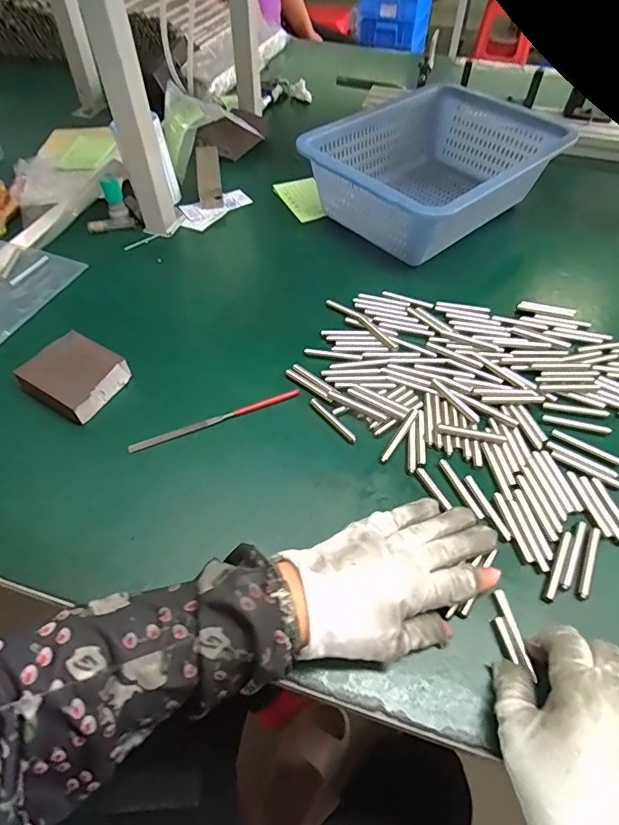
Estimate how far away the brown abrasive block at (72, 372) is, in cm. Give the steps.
Edges: (43, 403), (103, 346)
Physical size ~ 7.7 cm
Apparent size = sqrt((103 - 43)**2 + (403 - 346)**2) = 83 px
Focal length ~ 480 px
Depth = focal length * physical size / apparent size = 480 * 7.7 / 83 = 44.5 cm
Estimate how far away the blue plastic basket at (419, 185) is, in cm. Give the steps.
Edges: (337, 223), (563, 125)
Physical size ~ 32.1 cm
Apparent size = sqrt((563 - 337)**2 + (223 - 125)**2) = 246 px
Depth = focal length * physical size / apparent size = 480 * 32.1 / 246 = 62.6 cm
